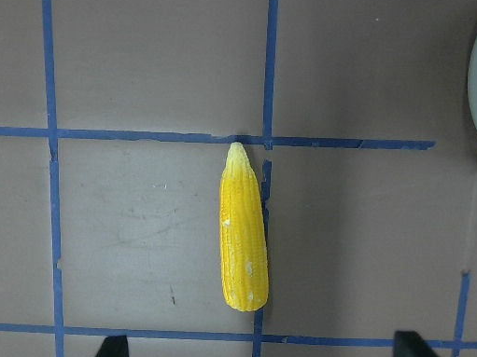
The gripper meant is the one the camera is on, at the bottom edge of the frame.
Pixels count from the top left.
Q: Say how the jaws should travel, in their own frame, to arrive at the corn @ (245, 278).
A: 0.4 inches right; 2.7 inches down; 11.4 inches forward
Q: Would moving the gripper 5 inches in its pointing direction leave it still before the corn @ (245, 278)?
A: yes
